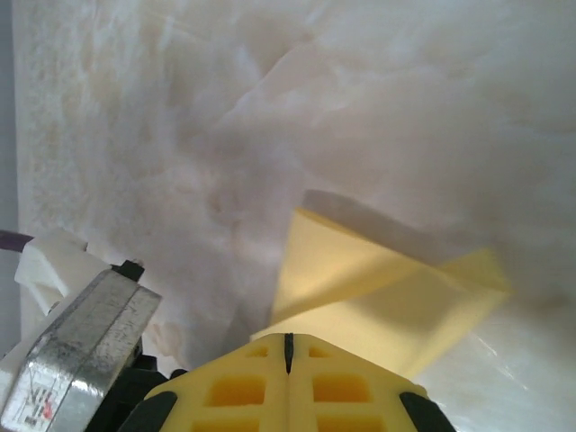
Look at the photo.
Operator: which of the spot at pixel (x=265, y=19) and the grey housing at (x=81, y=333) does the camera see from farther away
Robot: spot at pixel (x=265, y=19)
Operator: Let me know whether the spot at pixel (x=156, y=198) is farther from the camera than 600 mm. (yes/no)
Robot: No.
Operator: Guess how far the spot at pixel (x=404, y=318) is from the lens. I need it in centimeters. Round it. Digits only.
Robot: 12
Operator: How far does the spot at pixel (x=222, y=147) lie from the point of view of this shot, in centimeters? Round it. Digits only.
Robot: 19
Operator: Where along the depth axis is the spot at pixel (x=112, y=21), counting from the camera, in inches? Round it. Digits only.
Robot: 11
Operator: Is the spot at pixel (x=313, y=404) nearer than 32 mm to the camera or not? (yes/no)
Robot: No.
